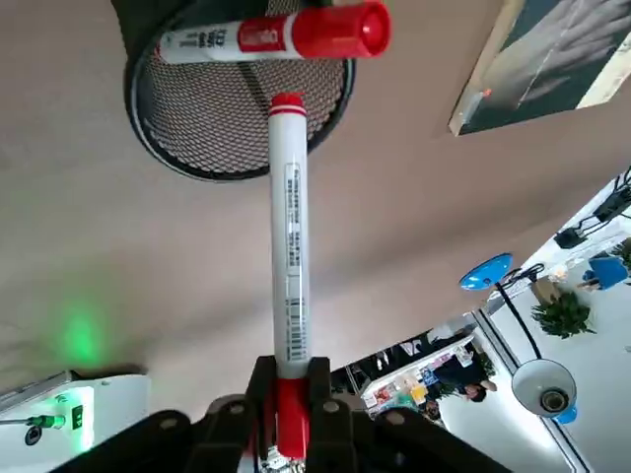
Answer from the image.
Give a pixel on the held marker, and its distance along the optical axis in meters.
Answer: (290, 236), 0.147 m
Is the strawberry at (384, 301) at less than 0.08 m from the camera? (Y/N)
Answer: This image doesn't seem to have a strawberry in it.
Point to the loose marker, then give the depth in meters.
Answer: (266, 38), 0.147 m
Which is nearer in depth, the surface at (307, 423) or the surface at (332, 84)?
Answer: The surface at (307, 423).
